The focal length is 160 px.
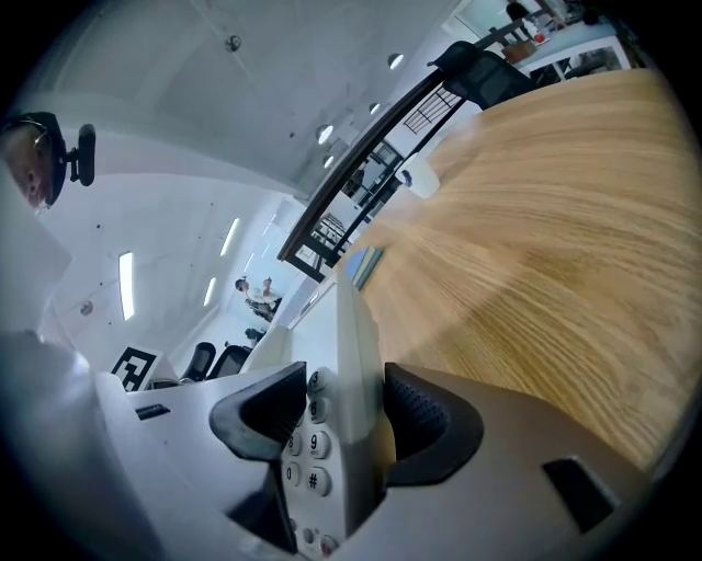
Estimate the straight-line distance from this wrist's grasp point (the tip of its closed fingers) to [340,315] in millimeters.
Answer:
31

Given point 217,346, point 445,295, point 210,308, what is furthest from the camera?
point 210,308

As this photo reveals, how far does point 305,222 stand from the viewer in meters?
0.787

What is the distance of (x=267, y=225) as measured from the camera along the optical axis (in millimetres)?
4571

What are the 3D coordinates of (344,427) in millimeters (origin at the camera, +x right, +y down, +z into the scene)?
(-2, 76, 69)

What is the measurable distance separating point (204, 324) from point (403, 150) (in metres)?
9.087

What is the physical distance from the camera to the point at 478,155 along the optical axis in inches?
9.98

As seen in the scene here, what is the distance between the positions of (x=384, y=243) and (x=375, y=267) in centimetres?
8.2

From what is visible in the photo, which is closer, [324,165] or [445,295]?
[445,295]

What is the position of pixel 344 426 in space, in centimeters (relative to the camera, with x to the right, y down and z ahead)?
(-0.2, 7.5, 6.9)

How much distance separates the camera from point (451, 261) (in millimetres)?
198

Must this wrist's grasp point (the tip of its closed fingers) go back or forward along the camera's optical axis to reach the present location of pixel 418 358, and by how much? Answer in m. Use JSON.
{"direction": "forward", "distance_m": 0.054}

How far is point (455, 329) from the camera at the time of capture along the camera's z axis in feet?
0.475

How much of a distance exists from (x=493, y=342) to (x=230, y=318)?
265.68 inches

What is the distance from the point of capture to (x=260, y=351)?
6.11 inches

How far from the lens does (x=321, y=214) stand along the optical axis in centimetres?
79.6

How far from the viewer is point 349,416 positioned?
0.072 meters

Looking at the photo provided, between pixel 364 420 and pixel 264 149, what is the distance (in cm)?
445.4

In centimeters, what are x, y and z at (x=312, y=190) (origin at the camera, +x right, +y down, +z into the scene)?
(-136.2, -335.0, 558.1)

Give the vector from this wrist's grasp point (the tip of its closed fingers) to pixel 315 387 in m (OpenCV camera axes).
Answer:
(-0.016, 0.019, -0.007)

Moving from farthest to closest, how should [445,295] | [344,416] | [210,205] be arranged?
[210,205] → [445,295] → [344,416]

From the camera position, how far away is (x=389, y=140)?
4801 millimetres

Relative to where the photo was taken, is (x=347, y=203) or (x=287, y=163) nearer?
(x=287, y=163)

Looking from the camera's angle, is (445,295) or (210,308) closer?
(445,295)

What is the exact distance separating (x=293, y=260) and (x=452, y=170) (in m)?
0.818

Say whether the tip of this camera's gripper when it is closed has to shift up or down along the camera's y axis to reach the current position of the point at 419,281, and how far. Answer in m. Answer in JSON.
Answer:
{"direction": "up", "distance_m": 0.053}

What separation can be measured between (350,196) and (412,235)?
6264 millimetres
